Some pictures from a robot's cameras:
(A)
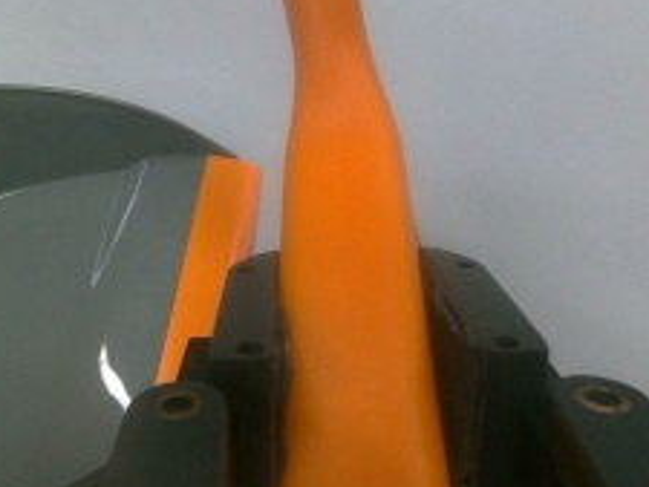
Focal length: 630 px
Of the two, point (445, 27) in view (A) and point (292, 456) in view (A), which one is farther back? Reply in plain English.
Of the two, point (445, 27) in view (A) and point (292, 456) in view (A), the farther is point (445, 27) in view (A).
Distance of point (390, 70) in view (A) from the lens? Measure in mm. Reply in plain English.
In camera coordinates, point (390, 70) in view (A) has a depth of 221 mm.
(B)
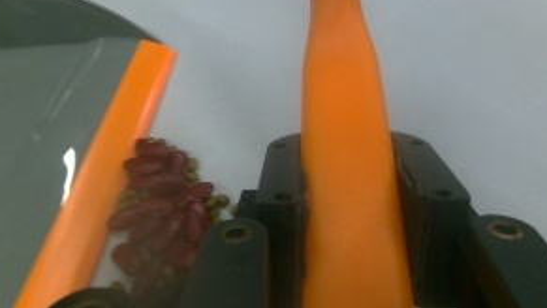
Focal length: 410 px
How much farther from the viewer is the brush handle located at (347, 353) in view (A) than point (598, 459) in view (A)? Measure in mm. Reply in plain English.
Compared with point (598, 459) in view (A), the brush handle located at (347, 353) in view (A) is farther from the lens by 25 mm.
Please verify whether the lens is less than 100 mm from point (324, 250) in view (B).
Yes.
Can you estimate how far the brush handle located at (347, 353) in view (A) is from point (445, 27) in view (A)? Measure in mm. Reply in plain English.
Going straight from point (445, 27) in view (A) to the brush handle located at (347, 353) in view (A) covers 182 mm.
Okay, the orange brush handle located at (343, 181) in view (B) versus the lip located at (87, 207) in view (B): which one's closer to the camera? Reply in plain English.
Looking at the orange brush handle located at (343, 181) in view (B) and the lip located at (87, 207) in view (B), the camera sits closer to the orange brush handle.
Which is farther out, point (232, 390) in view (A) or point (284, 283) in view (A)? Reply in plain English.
In terms of distance to the camera, between point (232, 390) in view (A) and point (284, 283) in view (A) the larger belongs to point (284, 283) in view (A).
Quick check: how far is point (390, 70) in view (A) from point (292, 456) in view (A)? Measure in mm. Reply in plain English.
Straight-line distance, point (390, 70) in view (A) to point (292, 456) in view (A): 170 mm.
